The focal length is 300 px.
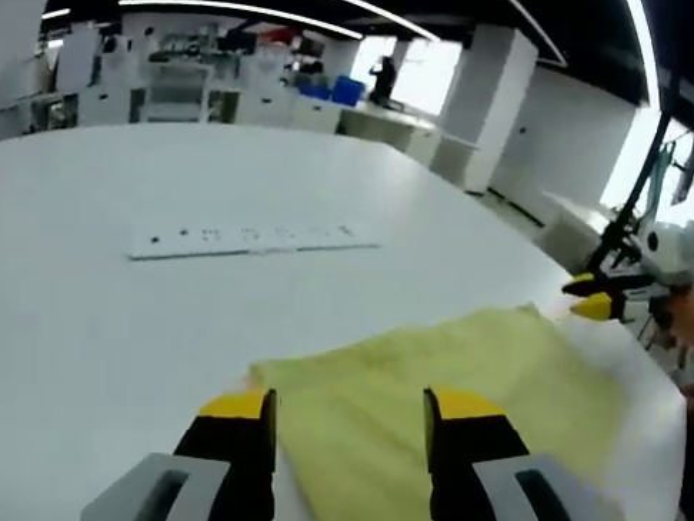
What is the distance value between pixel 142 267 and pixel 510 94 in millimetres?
4418

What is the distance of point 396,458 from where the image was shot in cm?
15.8

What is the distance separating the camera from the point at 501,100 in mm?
3213

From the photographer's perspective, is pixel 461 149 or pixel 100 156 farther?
pixel 461 149

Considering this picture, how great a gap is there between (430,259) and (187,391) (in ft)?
1.057

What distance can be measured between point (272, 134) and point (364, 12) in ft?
18.632

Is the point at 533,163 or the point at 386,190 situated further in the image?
the point at 533,163

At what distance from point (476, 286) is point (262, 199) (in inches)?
12.07

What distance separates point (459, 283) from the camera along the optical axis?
1.171 ft

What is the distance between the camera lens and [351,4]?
4.108 metres

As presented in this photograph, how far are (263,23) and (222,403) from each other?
22.428 ft

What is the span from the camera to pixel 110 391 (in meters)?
0.135

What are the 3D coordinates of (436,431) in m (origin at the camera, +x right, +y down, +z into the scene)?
(0.028, 0.054, 0.082)

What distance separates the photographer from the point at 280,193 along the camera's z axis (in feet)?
1.400

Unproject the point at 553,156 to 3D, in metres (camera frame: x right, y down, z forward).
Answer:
(3.012, -1.541, 3.499)

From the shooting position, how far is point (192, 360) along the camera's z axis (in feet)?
0.587

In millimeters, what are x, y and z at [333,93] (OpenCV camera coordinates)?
(-113, -1368, 2218)

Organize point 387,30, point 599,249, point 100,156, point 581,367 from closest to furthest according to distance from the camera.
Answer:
point 581,367 → point 100,156 → point 599,249 → point 387,30

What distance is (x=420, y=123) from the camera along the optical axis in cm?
284.0

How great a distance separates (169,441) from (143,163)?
45.6 centimetres

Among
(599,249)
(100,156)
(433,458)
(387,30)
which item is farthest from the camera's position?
(387,30)

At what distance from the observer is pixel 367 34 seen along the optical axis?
5270 millimetres

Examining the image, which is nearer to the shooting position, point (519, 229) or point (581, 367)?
point (581, 367)
